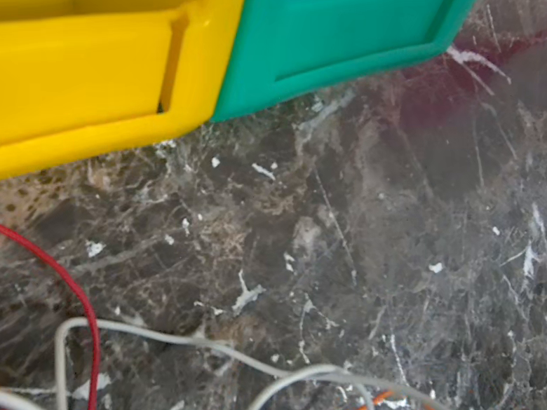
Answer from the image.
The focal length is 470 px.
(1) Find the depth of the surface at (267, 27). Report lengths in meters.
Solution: 0.113
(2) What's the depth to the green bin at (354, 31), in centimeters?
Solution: 15.0
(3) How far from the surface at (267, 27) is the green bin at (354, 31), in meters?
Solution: 0.046
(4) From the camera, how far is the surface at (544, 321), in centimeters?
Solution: 28.5
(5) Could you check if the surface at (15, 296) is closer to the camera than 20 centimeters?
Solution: Yes
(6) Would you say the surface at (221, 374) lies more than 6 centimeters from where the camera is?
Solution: Yes
